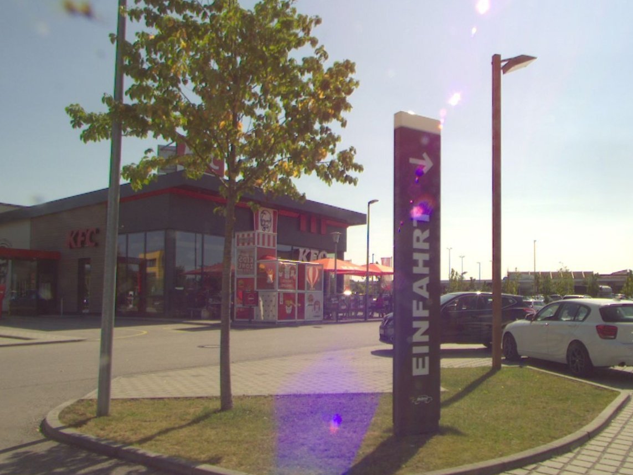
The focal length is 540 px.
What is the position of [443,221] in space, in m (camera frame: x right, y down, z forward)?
(1.29, -0.16, 5.43)

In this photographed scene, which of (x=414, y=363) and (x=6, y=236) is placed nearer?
(x=414, y=363)

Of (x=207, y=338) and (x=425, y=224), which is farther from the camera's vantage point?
(x=207, y=338)

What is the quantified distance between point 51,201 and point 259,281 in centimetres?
1625

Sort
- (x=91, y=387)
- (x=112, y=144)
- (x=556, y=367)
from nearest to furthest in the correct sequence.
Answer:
(x=112, y=144), (x=91, y=387), (x=556, y=367)

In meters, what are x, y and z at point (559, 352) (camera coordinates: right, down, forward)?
(4.83, 2.18, 10.25)

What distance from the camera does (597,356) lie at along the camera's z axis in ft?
29.9

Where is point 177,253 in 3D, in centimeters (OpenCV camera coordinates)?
(-655, 74, 2679)

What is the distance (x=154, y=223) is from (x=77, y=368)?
56.9ft

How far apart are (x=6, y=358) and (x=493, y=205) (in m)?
10.3

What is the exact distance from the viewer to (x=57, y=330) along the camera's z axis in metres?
19.4

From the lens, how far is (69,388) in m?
8.48

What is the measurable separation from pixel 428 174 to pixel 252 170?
9.39 feet

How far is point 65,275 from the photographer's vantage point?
31946 mm

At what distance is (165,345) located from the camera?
49.6 ft

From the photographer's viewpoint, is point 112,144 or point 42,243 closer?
point 112,144

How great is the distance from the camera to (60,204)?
3210 centimetres

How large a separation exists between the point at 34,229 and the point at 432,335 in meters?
34.3

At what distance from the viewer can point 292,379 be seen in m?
9.47

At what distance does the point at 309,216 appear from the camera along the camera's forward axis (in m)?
34.6

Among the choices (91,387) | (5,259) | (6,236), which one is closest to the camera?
(91,387)

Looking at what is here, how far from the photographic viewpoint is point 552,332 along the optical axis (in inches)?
413

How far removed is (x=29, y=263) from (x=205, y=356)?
23.6 metres
